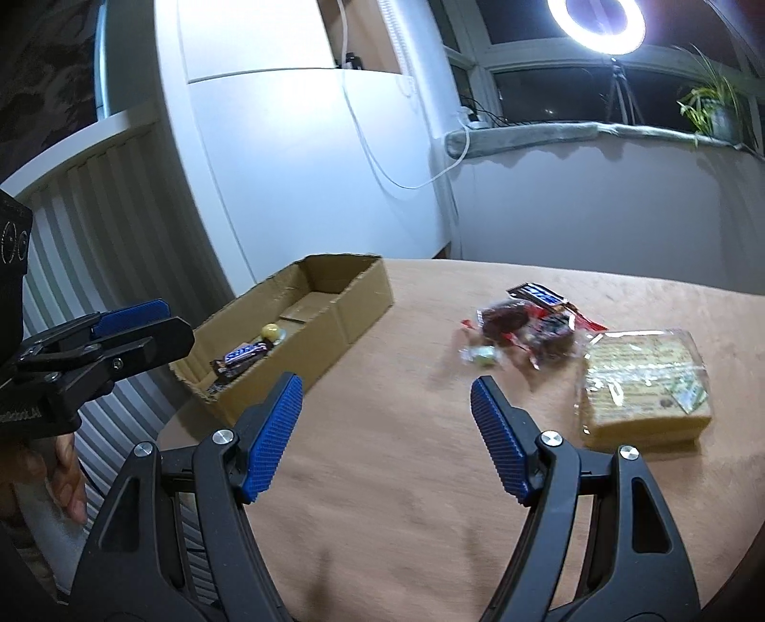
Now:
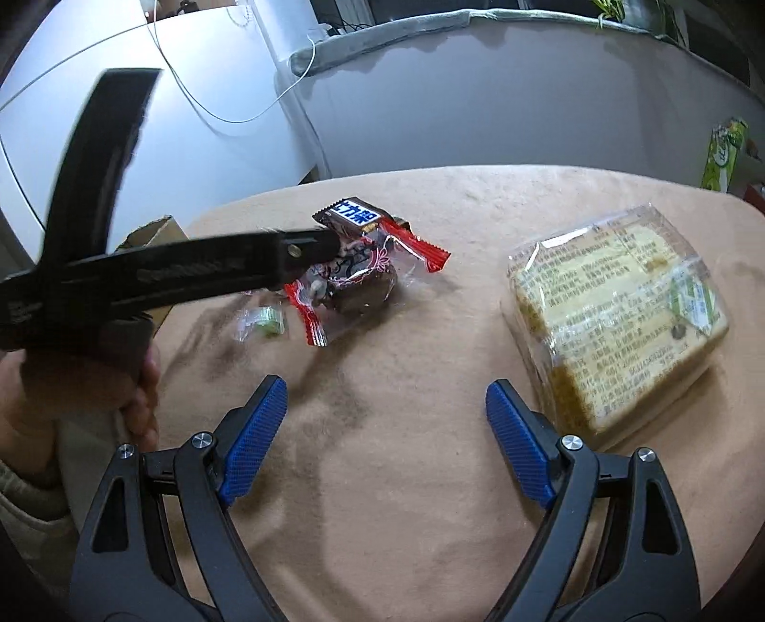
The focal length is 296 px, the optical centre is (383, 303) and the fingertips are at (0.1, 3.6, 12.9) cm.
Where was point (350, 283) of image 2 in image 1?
[557, 337]
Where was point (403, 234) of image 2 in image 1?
[577, 315]
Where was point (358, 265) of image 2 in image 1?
[560, 327]
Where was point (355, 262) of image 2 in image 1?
[557, 325]
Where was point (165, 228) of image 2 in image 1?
[379, 267]
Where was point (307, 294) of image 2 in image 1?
[520, 341]
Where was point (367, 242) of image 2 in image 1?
[562, 315]
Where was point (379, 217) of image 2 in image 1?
[563, 302]
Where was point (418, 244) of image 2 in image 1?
[587, 322]
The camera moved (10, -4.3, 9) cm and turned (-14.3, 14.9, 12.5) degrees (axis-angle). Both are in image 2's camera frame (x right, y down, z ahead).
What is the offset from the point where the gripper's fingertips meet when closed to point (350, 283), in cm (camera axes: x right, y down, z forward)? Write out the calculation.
Same point in image 1: (557, 337)
Lens distortion: too large to triangulate
Estimated depth: about 15.0 cm
Right of the camera = (x - centre x) * depth / focal length = (350 - 383) * 15.0 / 296 = -1.7 cm
Down from the camera = (y - centre y) * depth / focal length = (283 - 303) * 15.0 / 296 = -1.0 cm
Offset = (right, down, depth) - fingertips = (-1.7, -1.0, 15.0) - (0.1, 3.6, 12.9) = (-1.8, -4.6, 2.1) cm
Would the fingertips close on that exact spot? no
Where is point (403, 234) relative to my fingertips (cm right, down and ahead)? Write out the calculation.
Same point in image 1: (577, 315)
Lens distortion: too large to triangulate
Estimated depth: about 17.1 cm
Right of the camera = (x - centre x) * depth / focal length = (403 - 383) * 17.1 / 296 = 1.2 cm
Down from the camera = (y - centre y) * depth / focal length = (234 - 303) * 17.1 / 296 = -4.0 cm
Offset = (right, down, depth) - fingertips = (1.2, -4.0, 17.1) - (0.1, 3.6, 12.9) = (1.1, -7.6, 4.2) cm
Would the fingertips close on that exact spot? no
